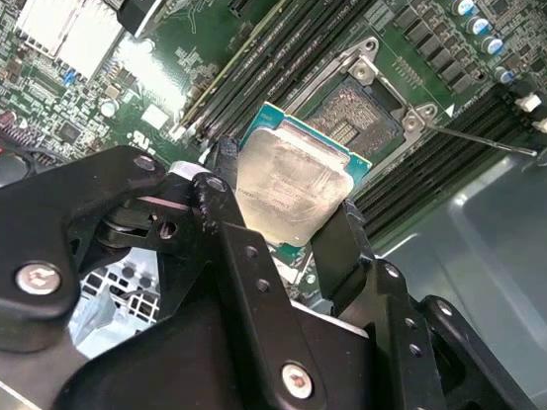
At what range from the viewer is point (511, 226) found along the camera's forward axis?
0.233 meters

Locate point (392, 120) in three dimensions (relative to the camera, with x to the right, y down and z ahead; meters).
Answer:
(0.072, -0.051, 0.241)

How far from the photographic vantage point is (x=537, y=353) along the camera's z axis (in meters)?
0.180

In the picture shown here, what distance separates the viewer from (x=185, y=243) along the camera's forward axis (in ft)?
0.350

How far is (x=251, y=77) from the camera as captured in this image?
227mm

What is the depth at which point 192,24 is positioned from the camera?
0.213 meters

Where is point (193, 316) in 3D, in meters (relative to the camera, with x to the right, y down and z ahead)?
(-0.015, 0.021, 0.072)

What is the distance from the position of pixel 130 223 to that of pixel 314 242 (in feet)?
0.255

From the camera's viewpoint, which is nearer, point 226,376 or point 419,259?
point 226,376

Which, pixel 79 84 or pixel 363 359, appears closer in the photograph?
pixel 363 359

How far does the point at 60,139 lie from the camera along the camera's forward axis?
0.247 meters

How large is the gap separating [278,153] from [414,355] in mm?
78

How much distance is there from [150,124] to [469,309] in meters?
0.216

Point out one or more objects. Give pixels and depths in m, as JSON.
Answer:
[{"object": "cpu", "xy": [291, 188], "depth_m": 0.144}, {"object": "thin locking lever", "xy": [482, 139], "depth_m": 0.243}]

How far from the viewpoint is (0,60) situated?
0.721 ft

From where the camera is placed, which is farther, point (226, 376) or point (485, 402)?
point (485, 402)

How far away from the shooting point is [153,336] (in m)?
0.064

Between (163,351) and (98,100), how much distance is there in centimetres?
21.2
